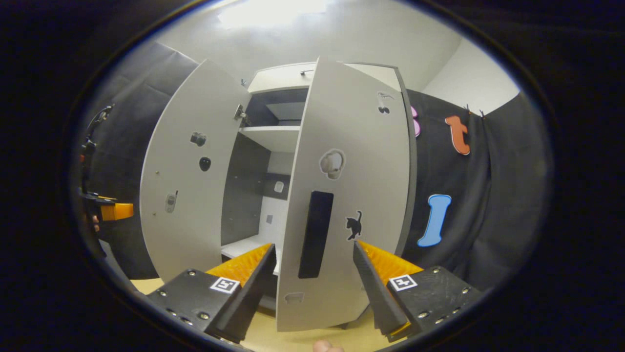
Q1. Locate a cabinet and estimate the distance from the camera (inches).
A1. (278,81), 16 inches

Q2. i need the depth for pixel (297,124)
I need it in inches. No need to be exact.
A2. 27 inches

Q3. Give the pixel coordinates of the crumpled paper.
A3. I can't spot any crumpled paper.

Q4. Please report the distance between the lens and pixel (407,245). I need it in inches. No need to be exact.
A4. 24 inches

